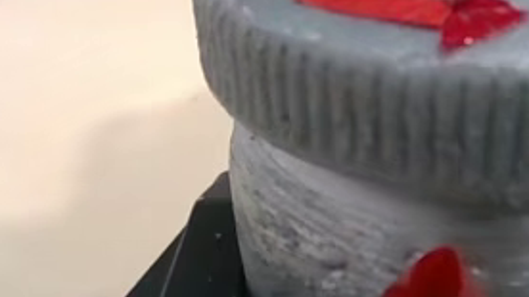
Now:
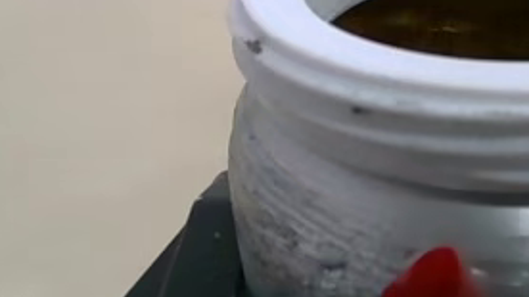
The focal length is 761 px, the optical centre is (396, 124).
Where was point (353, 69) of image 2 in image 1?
moved
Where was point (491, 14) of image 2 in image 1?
moved
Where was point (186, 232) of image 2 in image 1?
on the gripper
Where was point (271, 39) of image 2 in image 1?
moved
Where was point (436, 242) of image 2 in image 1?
moved
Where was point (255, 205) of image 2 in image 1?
on the gripper
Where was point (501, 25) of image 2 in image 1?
moved
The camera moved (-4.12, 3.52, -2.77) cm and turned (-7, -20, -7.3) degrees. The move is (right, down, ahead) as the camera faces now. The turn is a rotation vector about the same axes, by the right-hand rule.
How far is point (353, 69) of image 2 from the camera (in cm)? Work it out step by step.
Same point in image 1: it moved, so can't triangulate
Estimated depth: about 5.3 cm
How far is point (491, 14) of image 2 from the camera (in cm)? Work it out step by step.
Same point in image 1: it moved, so can't triangulate
Estimated depth: about 7.5 cm
